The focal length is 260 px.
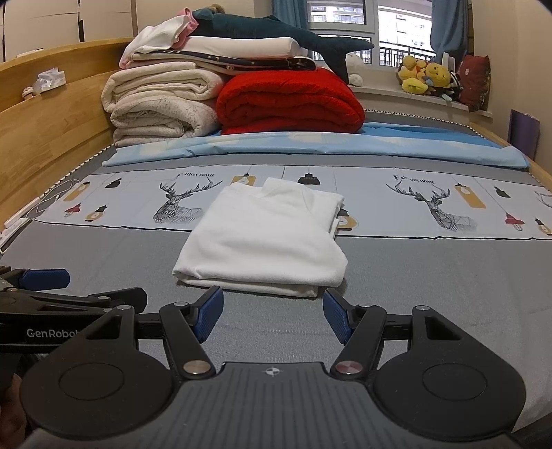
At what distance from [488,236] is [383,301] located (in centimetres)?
32.0

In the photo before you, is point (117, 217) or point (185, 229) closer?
point (185, 229)

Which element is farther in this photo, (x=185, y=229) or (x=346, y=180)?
(x=346, y=180)

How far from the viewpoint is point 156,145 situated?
2.993 feet

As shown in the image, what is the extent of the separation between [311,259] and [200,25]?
3.804 feet

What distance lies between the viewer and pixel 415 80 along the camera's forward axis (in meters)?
1.128

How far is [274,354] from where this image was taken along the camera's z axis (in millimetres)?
277

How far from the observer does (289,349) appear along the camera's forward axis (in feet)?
0.923

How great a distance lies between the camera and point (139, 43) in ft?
2.776

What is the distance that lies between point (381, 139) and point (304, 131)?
0.921 feet

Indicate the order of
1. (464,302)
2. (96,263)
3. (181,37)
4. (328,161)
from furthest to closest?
(181,37)
(328,161)
(96,263)
(464,302)

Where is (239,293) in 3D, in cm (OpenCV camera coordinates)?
(-4.8, 8.6, 35.6)

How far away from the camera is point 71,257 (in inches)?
17.10

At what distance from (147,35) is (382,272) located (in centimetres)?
136.4

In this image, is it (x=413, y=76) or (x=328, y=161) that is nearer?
(x=328, y=161)

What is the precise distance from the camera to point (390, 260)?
385 millimetres

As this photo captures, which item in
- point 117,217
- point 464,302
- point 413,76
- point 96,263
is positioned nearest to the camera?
point 464,302

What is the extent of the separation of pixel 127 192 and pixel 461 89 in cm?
180.9

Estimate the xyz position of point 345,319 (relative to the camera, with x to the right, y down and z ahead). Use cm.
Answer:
(2.6, 3.2, 8.8)

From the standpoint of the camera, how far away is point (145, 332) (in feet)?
0.262

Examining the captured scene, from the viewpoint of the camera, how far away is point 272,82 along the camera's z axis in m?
0.809

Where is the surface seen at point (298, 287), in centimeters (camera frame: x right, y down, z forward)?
(3.3, 7.5, 34.3)

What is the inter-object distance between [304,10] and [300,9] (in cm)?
4.2
